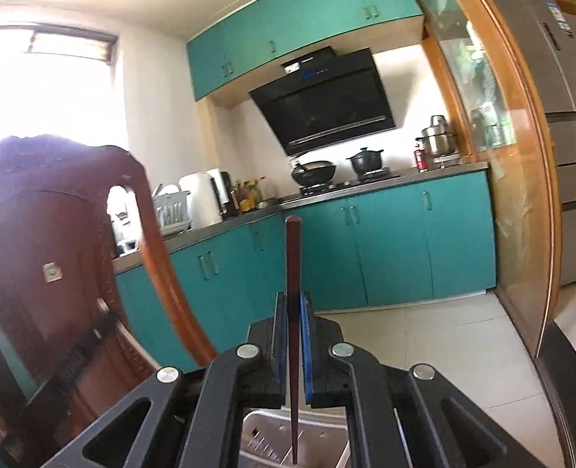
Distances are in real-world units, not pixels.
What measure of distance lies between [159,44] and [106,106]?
726 mm

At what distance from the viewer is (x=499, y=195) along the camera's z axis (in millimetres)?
976

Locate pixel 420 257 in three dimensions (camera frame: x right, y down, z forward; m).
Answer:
(0.741, 0.131, 1.323)

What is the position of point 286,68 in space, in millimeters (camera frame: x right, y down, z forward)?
(-18, -1196, 1614)

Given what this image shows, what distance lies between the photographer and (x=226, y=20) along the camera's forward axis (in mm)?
1529

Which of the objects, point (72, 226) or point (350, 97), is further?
point (350, 97)

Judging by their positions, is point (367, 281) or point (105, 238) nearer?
point (105, 238)

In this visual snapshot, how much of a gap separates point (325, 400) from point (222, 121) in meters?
2.175

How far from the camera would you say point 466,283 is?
4.026 ft

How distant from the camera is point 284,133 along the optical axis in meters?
1.871

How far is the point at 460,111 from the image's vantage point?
122.6 centimetres

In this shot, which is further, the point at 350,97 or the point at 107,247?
the point at 350,97

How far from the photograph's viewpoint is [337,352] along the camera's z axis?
78mm

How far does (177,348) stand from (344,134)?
5.395 ft

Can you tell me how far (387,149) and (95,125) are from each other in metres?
1.895

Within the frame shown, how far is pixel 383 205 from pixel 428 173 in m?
0.314

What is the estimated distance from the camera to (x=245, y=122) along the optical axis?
202.0 centimetres

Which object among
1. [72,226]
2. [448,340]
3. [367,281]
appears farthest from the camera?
[367,281]

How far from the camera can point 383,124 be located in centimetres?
159.8

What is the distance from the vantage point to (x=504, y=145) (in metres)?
0.780

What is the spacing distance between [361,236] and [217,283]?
851 mm

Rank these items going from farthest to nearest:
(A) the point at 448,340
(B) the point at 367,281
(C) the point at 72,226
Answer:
(B) the point at 367,281
(A) the point at 448,340
(C) the point at 72,226

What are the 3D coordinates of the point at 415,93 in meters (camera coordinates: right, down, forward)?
(0.910, -1.011, 1.511)
